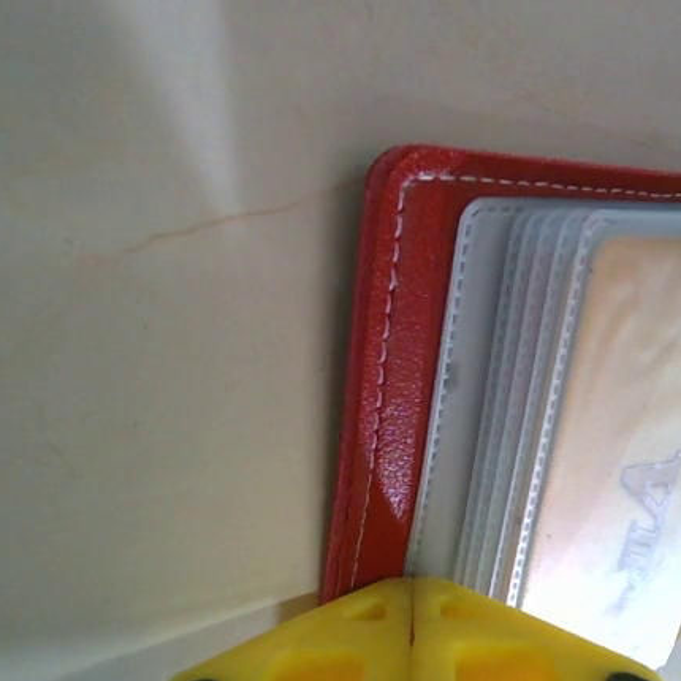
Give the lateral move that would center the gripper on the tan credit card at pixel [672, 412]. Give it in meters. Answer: 0.040 to the right
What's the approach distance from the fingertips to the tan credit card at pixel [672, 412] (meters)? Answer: 0.015
